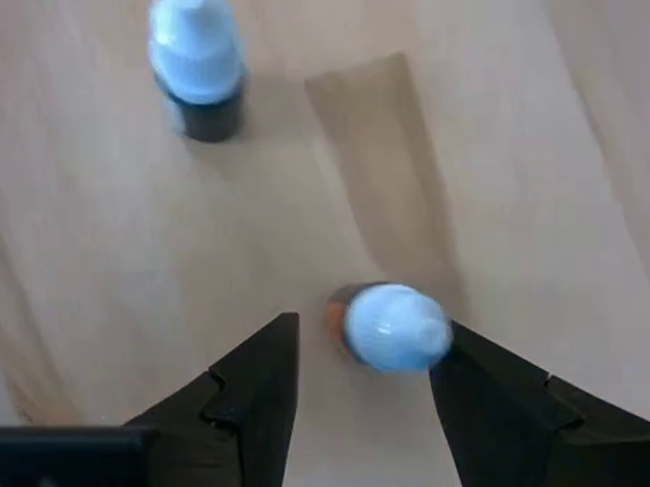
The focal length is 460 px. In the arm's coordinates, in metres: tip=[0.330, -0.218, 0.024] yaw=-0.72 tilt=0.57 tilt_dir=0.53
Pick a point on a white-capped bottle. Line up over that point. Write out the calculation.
White-capped bottle: pixel (395, 326)
Spot straight below the gripper: (372, 339)
Error right in the image ≈ -0.004 m
Error up in the image ≈ 0.002 m
Image right, in the arm's axes = (cos(yaw), sin(yaw)) = (cos(-0.72), sin(-0.72)) = (0.752, -0.659)
Image up, in the arm's axes = (-sin(yaw), cos(yaw)) = (0.659, 0.752)
Move = error right × image right + error up × image up = -0.004 × (0.752, -0.659) + 0.002 × (0.659, 0.752) = (-0.002, 0.004) m
Target = tip + move = (0.330, -0.218) + (-0.002, 0.004) = (0.328, -0.214) m
Length of the move = √((-0.002)² + 0.004²) = 0.004 m
Lined up before the move (within 0.02 m)? 0.004 < 0.02, so yes
